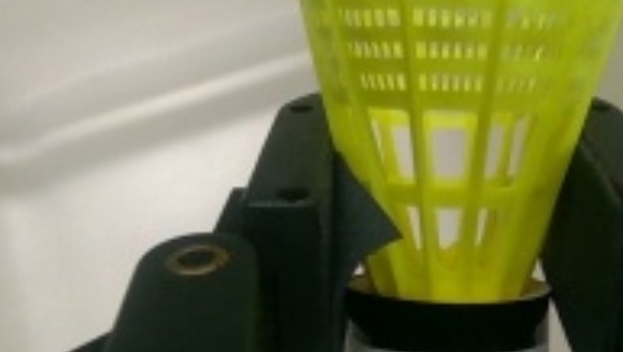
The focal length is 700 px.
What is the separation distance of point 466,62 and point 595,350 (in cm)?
3.9

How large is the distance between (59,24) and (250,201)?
0.20m

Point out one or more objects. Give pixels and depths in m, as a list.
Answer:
- shuttlecock [472, 33]: 0.079 m

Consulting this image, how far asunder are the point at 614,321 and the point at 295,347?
3.9 centimetres

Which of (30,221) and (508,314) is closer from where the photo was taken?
(508,314)

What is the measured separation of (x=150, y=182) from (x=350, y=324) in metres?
0.18

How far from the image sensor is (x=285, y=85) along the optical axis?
27.1cm

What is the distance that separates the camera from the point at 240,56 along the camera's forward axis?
275 mm

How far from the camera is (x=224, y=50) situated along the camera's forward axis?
27.5 cm

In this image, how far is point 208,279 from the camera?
2.95 inches

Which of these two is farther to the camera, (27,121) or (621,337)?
(27,121)

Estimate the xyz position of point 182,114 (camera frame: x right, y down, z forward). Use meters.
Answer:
(-0.047, -0.023, 0.271)

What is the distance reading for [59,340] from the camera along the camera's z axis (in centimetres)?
25.3

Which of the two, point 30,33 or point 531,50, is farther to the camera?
point 30,33

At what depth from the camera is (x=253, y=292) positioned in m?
0.07

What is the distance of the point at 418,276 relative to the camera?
9.3cm

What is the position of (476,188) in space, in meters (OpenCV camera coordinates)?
(0.021, 0.002, 0.087)

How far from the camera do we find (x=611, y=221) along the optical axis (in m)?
0.08
